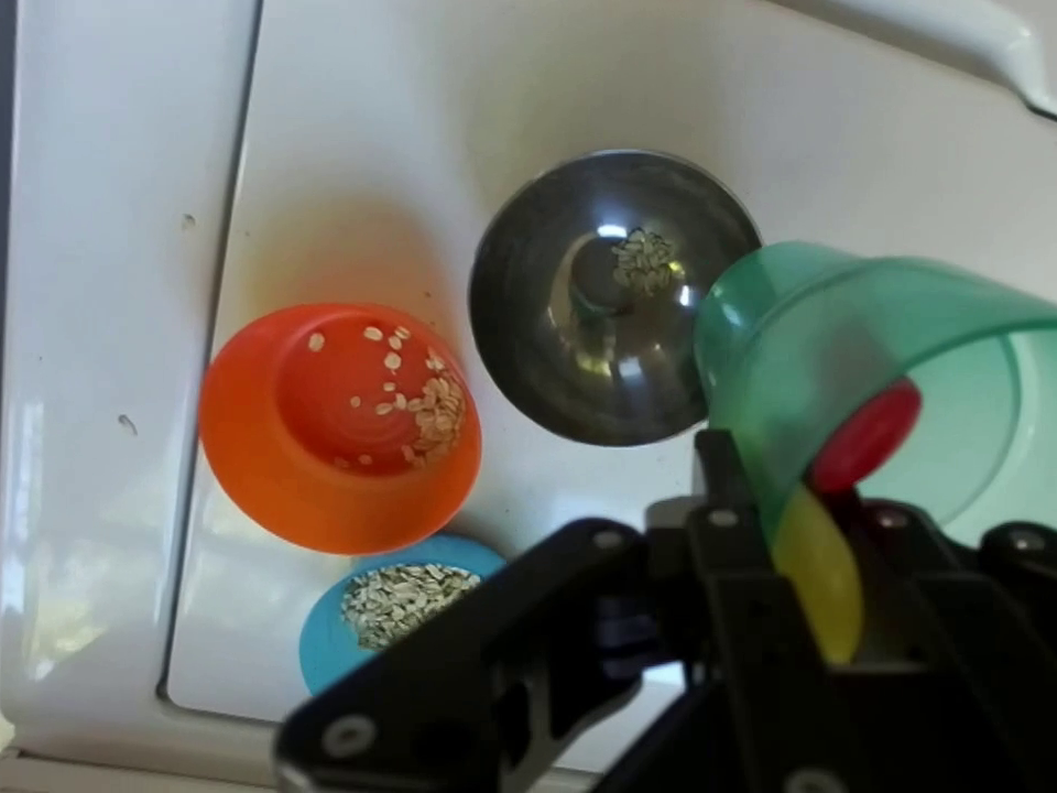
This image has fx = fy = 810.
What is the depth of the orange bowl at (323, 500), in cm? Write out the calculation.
True size ≈ 11.4 cm
Edge pixels: (340, 304), (340, 554)
Size in the image = 554 - 304 = 250 px
Distance = focal length * true size / size in the image = 810 * 11.4 / 250 = 36.9 cm
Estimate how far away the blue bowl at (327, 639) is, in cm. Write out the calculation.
True size ≈ 9.9 cm
Edge pixels: (300, 656), (467, 538)
Size in the image = sqrt((467 - 300)^2 + (656 - 538)^2) = 204 px
Distance = focal length * true size / size in the image = 810 * 9.9 / 204 = 39.3 cm
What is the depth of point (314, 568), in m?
0.43
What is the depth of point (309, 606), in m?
0.44
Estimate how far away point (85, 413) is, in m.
0.38
